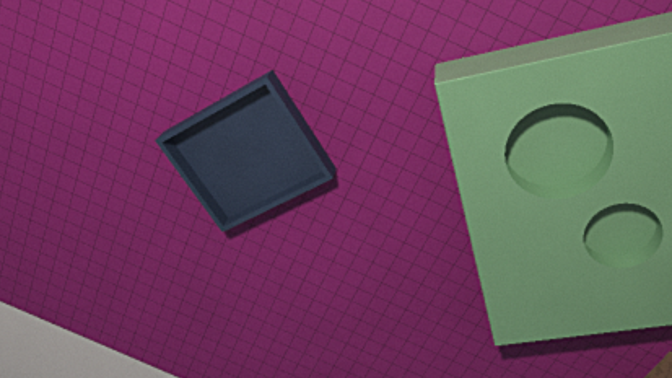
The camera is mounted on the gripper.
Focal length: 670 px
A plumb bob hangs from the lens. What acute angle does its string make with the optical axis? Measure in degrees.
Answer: 29 degrees
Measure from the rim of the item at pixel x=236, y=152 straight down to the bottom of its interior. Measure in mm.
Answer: 9 millimetres
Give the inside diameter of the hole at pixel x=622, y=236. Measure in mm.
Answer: 33 millimetres
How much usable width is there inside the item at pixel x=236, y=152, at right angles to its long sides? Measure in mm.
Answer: 52 millimetres
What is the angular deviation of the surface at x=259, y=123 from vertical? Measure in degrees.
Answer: 90 degrees
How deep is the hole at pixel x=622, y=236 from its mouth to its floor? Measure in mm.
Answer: 10 millimetres
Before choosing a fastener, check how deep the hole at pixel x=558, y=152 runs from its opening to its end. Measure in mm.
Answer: 12 millimetres
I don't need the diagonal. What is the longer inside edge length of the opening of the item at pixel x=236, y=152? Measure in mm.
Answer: 62 millimetres
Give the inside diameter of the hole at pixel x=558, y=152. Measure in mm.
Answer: 44 millimetres
